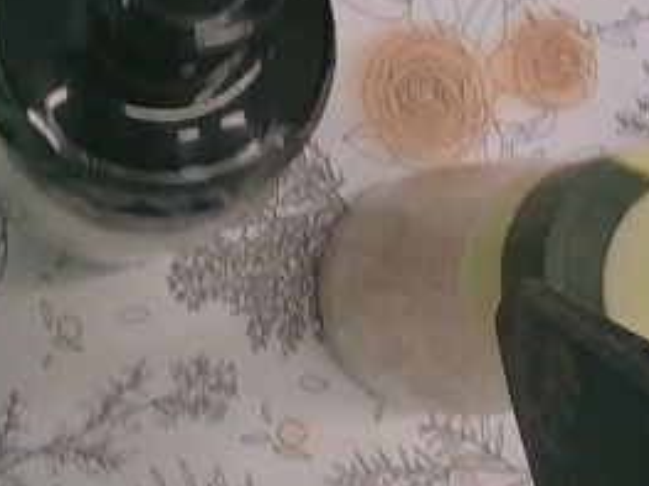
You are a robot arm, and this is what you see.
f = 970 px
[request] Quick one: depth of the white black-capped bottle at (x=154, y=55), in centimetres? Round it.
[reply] Approximately 12 centimetres.
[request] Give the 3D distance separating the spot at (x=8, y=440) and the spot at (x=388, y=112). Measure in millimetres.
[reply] Looks like 133 millimetres.
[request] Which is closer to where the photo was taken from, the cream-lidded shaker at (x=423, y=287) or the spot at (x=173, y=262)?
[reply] Looks like the cream-lidded shaker at (x=423, y=287).
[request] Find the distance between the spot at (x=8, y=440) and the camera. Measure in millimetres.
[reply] I'd say 236 millimetres.
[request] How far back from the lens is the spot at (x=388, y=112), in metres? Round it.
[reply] Depth: 0.27 metres.
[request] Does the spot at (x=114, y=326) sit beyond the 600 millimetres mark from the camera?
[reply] no
